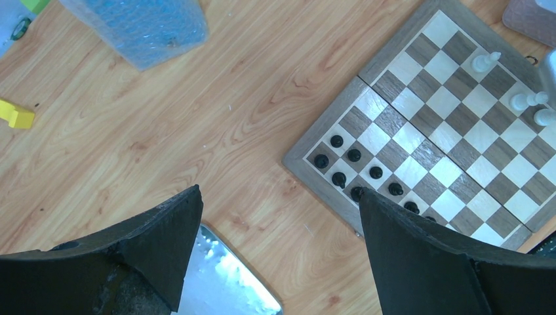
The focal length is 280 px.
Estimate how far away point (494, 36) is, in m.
0.333
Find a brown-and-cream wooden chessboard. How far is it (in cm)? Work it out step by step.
Position in the image: (425, 121)
Endpoints: (360, 72), (536, 230)
Span in pixels = √((536 − 360)² + (230 − 72)²) = 237 px
Actual span ≈ 28.6 cm
Distance from the camera = focal length × actual span ÷ span in pixels = 280 × 28.6 ÷ 237 = 33.8 cm
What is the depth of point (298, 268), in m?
0.394
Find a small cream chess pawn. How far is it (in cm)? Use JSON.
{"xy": [483, 62], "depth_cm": 32.5}
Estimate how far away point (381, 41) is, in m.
0.369
